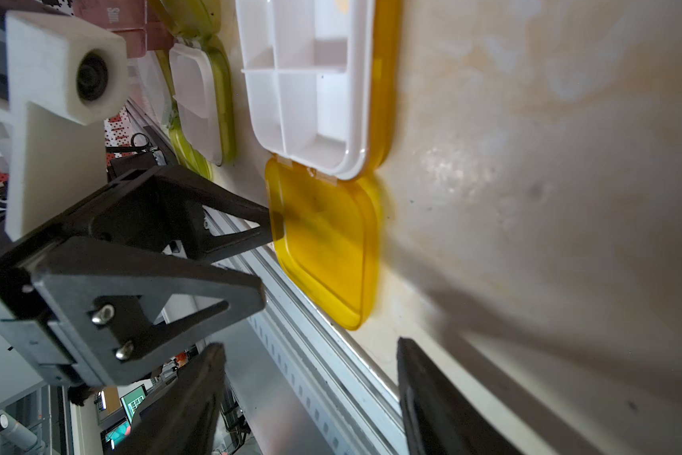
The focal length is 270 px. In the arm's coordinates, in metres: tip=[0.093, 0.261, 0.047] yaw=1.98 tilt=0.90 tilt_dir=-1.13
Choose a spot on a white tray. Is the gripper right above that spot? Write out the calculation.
White tray: at (303, 30)
Spot straight below the gripper: (382, 306)
Offset right in the image ≈ -0.037 m
Offset up in the image ≈ 0.097 m
Image right, in the arm's axes = (cos(yaw), sin(yaw)) = (cos(1.98), sin(1.98)) = (-0.398, 0.917)
Image up, in the arm's axes = (-sin(yaw), cos(yaw)) = (-0.917, -0.398)
Move = offset right · image right + offset up · image up = -0.037 · (-0.398, 0.917) + 0.097 · (-0.917, -0.398) = (-0.074, -0.073) m
New position = tip + move = (0.093, 0.261) + (-0.074, -0.073) = (0.019, 0.188) m
Distance to move = √((-0.074)² + (-0.073)²) = 0.104 m
Lined up (within 0.02 m)? 0.104 ≥ 0.02, so no
